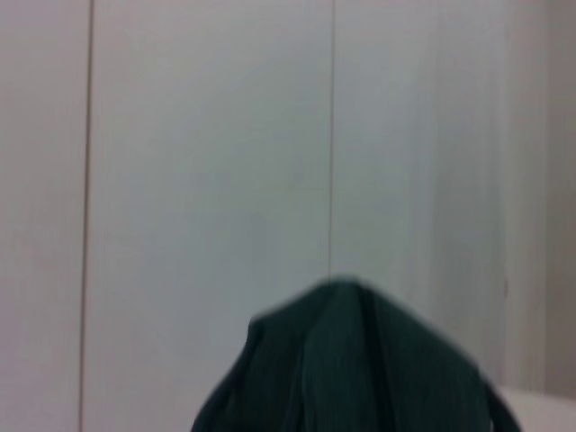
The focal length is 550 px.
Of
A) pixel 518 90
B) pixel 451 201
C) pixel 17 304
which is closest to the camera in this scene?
pixel 17 304

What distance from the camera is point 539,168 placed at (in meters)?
1.37

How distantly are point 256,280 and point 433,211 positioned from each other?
464 millimetres

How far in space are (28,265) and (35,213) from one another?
4.2 centimetres

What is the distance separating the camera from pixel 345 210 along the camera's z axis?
2.568ft

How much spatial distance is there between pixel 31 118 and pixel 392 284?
620 mm

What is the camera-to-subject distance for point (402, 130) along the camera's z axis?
0.88m

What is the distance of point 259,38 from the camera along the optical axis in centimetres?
63.2

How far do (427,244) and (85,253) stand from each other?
65.9 centimetres

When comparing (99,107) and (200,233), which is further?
(200,233)

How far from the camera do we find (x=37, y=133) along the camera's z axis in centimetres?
44.2

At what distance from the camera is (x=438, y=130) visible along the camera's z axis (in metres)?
0.98

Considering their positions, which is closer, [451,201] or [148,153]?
[148,153]

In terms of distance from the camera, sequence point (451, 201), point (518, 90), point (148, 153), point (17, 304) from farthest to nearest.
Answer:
point (518, 90) → point (451, 201) → point (148, 153) → point (17, 304)

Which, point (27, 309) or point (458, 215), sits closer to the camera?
point (27, 309)

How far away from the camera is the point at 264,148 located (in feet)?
2.13

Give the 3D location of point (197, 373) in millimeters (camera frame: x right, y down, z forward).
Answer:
(-89, 163, 578)

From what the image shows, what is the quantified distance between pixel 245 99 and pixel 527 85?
920mm

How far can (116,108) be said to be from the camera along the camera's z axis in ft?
1.64

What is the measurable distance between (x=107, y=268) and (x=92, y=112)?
139mm

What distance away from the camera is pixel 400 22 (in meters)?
0.86

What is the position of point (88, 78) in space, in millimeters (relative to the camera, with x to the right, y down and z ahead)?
(-166, -120, 475)

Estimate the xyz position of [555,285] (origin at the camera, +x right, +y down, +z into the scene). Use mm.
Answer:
(661, 163, 1340)
